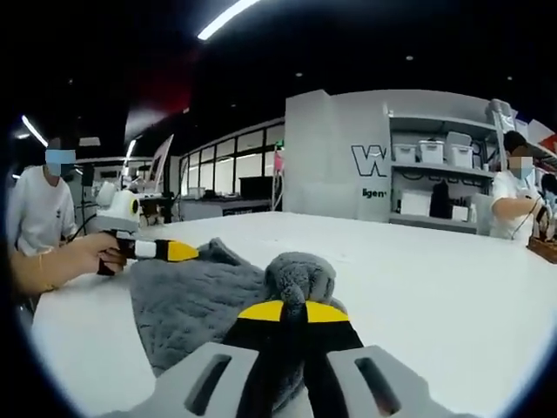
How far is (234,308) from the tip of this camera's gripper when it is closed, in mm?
77

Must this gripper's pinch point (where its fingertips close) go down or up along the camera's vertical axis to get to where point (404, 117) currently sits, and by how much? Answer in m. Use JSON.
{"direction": "up", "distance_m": 1.173}

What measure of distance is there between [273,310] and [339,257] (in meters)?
0.322

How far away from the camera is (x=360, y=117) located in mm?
2336

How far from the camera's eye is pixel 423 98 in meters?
1.699

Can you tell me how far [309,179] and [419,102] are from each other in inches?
85.41

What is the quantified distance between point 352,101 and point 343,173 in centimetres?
122.5

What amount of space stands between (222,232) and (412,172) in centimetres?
248.5

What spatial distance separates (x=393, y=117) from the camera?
1.595m

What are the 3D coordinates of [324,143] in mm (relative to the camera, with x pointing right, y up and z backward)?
(542, 1104, -2536)

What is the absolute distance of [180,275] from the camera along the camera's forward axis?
0.180 meters

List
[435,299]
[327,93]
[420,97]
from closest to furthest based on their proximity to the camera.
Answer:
[435,299] < [420,97] < [327,93]

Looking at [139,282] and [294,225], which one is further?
[294,225]

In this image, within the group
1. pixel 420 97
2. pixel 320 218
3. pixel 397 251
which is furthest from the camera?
pixel 420 97

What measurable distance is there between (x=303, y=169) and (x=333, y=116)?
3.379 ft

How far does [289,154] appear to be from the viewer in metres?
2.838

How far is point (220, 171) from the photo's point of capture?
15.714 feet

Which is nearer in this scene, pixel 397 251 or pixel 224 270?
pixel 224 270

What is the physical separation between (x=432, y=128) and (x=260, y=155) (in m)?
3.460

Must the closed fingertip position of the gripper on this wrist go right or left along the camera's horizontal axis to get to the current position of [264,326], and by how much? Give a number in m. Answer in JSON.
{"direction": "left", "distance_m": 0.023}

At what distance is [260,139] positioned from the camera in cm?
396.6

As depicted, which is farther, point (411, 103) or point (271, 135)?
point (271, 135)

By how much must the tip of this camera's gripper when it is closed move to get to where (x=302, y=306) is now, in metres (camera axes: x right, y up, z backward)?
(-0.002, -0.001, 0.022)

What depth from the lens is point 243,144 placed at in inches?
168.33

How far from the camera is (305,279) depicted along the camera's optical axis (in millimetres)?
126

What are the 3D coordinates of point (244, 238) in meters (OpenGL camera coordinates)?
(-0.129, -0.061, -0.533)

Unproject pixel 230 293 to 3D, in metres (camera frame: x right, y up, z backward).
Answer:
(-0.060, -0.079, -0.175)
